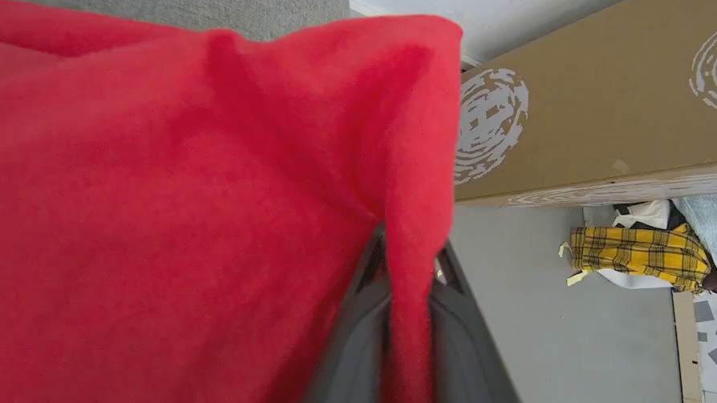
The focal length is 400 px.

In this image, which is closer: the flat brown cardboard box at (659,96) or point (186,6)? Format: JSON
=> {"value": "point (186,6)"}
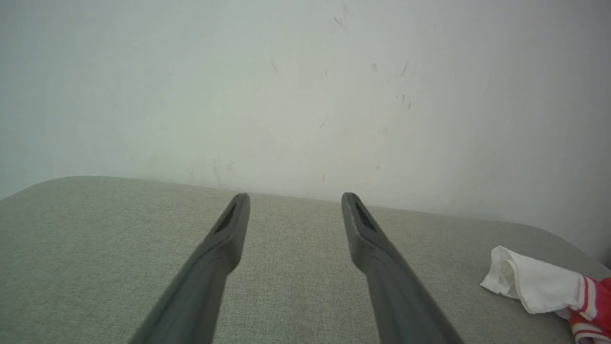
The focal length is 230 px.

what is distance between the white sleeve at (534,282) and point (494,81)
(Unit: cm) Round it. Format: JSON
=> {"value_cm": 42}
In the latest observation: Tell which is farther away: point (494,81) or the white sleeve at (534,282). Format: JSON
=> {"value": "point (494,81)"}
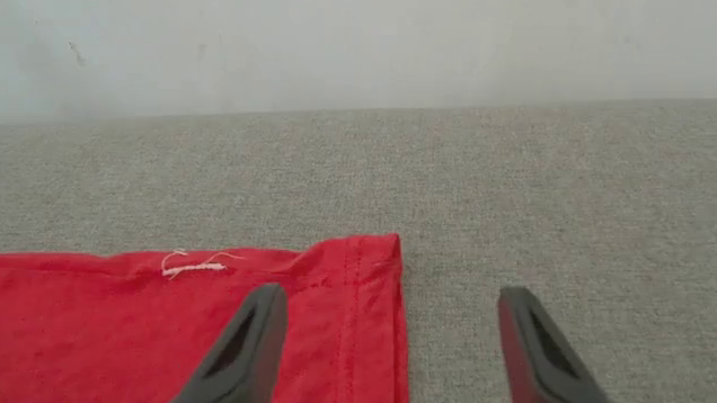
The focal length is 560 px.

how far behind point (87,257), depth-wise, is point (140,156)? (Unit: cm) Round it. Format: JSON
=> {"value_cm": 9}
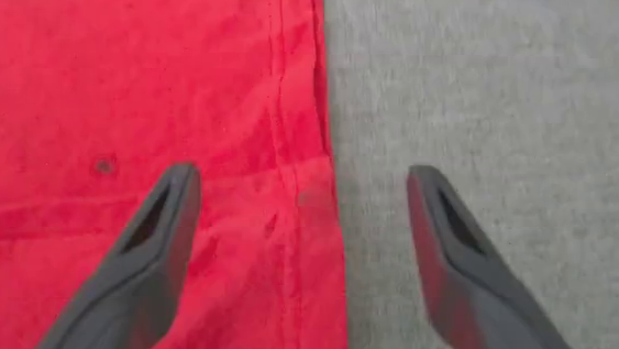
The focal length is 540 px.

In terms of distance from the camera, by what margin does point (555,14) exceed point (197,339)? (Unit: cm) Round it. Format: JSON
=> {"value_cm": 5}
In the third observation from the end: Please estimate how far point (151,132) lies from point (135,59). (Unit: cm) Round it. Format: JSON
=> {"value_cm": 15}
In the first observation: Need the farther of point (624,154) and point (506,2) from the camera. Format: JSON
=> {"value": "point (506,2)"}
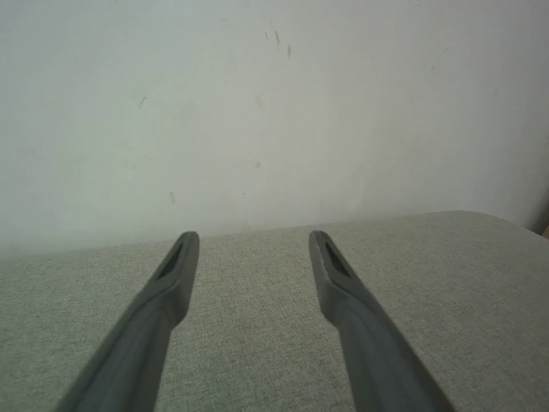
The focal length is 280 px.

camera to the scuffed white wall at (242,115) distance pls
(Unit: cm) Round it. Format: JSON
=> {"value_cm": 38}
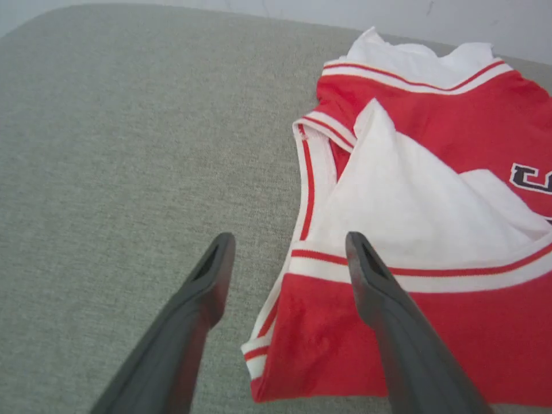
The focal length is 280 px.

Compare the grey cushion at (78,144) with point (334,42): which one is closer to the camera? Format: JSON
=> {"value": "grey cushion at (78,144)"}
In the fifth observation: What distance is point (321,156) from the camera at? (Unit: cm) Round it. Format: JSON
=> {"value_cm": 46}
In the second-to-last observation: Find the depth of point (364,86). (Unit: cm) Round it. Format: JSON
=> {"value_cm": 43}
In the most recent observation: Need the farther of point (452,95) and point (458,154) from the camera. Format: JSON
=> {"value": "point (452,95)"}
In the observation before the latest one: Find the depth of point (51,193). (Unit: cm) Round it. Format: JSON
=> {"value_cm": 34}
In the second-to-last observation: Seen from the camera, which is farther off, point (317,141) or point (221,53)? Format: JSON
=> {"value": "point (317,141)"}
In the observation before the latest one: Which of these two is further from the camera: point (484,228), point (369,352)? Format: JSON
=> {"value": "point (484,228)"}
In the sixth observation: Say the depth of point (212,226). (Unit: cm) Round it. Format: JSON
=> {"value_cm": 17}
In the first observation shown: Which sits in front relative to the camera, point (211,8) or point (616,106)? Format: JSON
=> {"value": "point (211,8)"}
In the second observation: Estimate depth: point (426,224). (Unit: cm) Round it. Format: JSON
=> {"value_cm": 43}
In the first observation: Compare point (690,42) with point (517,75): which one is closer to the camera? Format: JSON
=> {"value": "point (690,42)"}
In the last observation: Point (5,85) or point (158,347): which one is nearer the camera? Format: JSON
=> {"value": "point (158,347)"}
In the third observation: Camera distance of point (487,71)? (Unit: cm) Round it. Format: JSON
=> {"value_cm": 45}
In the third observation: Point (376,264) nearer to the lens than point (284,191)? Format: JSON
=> {"value": true}
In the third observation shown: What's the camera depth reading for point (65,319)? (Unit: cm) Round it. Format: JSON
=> {"value_cm": 20}
